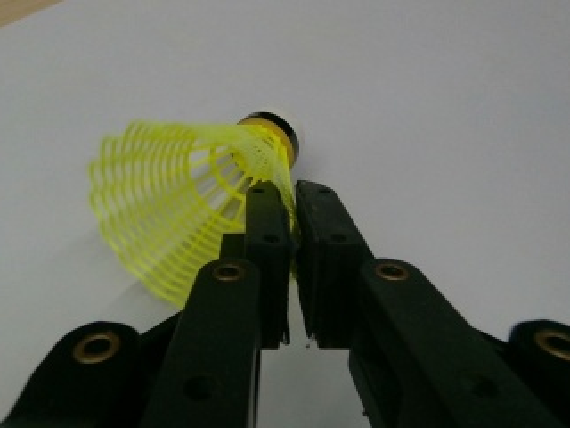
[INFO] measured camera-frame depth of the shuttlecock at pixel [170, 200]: 131 millimeters
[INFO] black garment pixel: black garment not visible
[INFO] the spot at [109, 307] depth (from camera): 123 millimeters
